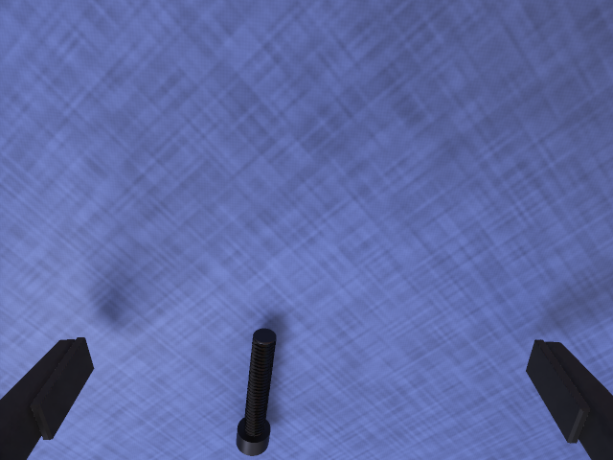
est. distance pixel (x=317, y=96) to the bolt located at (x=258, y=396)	7.6 cm
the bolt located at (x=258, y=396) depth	11.6 cm
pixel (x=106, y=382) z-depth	12.5 cm
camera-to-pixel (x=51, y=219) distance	10.3 cm
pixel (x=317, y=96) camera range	8.9 cm
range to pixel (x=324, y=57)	8.6 cm
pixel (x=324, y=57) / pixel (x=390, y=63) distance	1.3 cm
